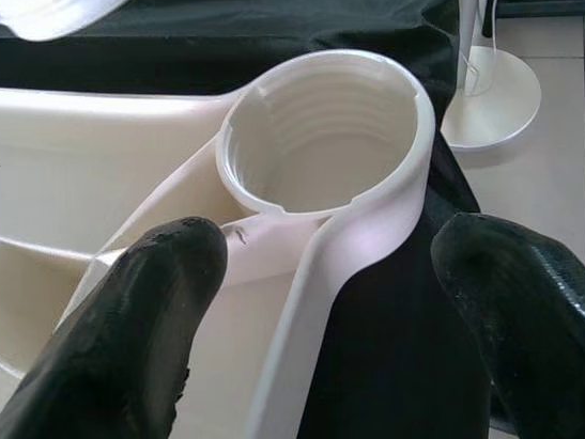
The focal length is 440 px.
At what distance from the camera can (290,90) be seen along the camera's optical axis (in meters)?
0.148

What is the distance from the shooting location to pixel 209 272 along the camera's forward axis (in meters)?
0.092

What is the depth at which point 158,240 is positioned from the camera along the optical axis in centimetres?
8.1

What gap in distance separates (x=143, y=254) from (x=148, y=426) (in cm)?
2.7

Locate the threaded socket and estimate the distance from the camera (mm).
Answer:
[324,131], 158 mm

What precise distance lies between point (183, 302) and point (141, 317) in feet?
0.043

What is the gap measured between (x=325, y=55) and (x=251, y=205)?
60 mm

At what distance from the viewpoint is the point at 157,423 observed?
66 millimetres

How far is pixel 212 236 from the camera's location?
0.310 feet

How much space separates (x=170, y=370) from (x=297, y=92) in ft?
0.348

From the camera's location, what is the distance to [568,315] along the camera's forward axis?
61 millimetres

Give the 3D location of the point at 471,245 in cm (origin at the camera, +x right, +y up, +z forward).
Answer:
(3.6, -0.5, 8.6)

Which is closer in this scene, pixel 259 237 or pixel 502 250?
pixel 502 250

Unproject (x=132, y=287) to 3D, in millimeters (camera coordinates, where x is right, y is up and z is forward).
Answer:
(-25, -11, 67)

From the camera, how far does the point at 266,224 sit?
11.2 cm

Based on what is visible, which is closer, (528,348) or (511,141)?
(528,348)

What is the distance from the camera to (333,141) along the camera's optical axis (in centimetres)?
15.9

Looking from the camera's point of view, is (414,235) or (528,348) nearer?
(528,348)
